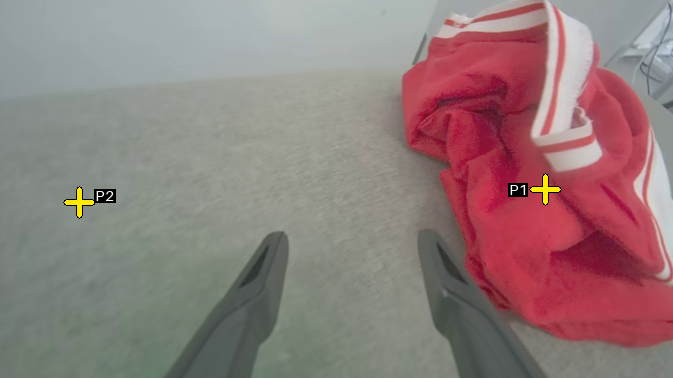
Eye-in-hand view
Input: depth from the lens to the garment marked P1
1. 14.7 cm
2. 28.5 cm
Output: 1
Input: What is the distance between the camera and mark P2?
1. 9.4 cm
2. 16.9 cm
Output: 2
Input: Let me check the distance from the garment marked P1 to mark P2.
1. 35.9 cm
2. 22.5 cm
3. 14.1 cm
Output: 2
